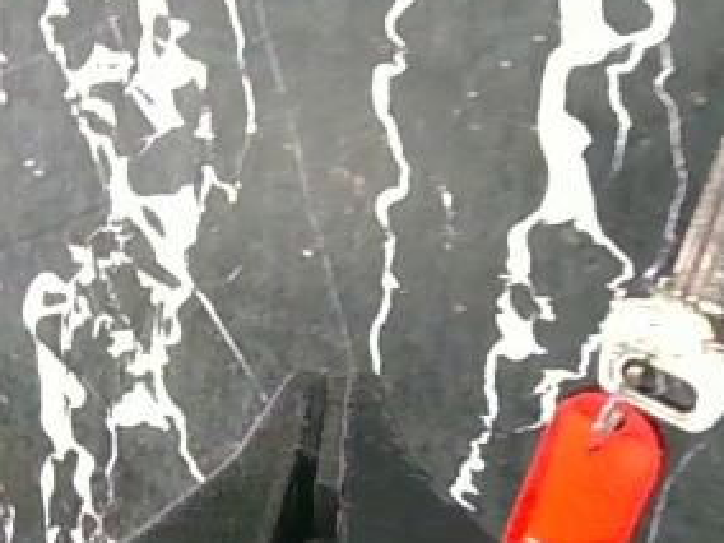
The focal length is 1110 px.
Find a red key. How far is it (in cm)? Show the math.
Location: (590, 480)
Opposite edges: (534, 460), (643, 511)
Size in pixels = √((643 − 534)² + (511 − 460)²) = 120 px
Actual size ≈ 2.2 cm
Depth = focal length × actual size ÷ size in pixels = 1110 × 2.2 ÷ 120 = 20.4 cm
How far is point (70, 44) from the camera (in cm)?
25.7
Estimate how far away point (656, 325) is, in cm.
19.2
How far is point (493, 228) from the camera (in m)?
0.206
